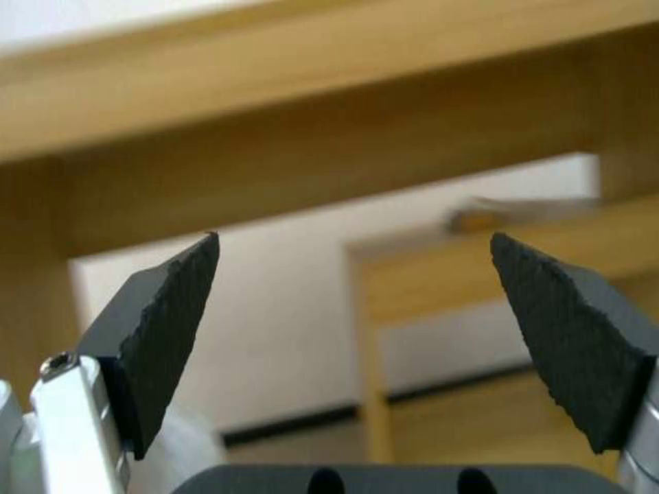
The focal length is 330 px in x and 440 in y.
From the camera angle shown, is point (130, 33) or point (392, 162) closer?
point (130, 33)

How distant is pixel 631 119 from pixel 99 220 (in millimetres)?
1184

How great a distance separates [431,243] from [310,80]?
0.996 ft

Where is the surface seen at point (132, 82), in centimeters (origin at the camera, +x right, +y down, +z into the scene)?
(-25.3, -15.2, 41.5)

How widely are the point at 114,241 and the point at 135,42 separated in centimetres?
49.5

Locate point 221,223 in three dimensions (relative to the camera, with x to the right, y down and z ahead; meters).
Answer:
(-0.258, -0.035, 0.771)

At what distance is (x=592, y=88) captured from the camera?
2.501ft

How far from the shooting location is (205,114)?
0.422m

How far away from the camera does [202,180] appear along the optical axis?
0.765 metres

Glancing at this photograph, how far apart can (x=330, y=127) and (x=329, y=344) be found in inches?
21.90

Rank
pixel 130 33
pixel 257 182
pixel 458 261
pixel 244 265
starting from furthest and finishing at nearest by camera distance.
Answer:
pixel 244 265 → pixel 257 182 → pixel 458 261 → pixel 130 33

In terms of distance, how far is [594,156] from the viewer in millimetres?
785

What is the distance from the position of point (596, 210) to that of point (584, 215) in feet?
0.062

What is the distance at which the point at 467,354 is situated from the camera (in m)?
1.149

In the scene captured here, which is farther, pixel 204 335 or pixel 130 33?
pixel 204 335

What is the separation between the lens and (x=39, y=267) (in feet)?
2.298

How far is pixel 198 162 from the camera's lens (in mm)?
761

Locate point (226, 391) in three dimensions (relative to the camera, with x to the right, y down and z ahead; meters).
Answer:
(-0.343, 0.362, 1.073)

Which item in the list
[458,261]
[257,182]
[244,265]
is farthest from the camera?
[244,265]

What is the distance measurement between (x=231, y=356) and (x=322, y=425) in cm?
34.6

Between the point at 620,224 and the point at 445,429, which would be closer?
the point at 620,224

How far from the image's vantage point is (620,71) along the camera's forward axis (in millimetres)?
691

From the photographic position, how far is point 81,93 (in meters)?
0.413
